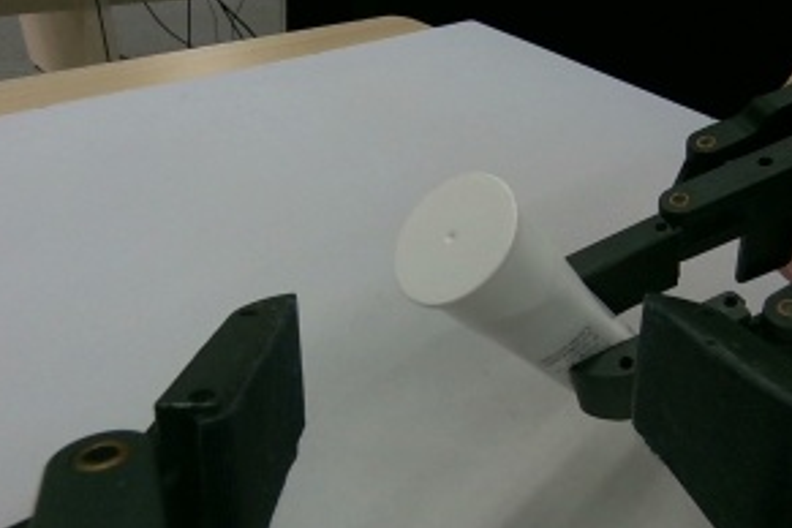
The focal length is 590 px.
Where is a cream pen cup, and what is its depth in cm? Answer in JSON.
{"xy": [480, 268], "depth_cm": 9.8}
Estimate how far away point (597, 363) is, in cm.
13.1
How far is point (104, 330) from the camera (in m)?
0.223
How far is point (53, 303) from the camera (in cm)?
22.9
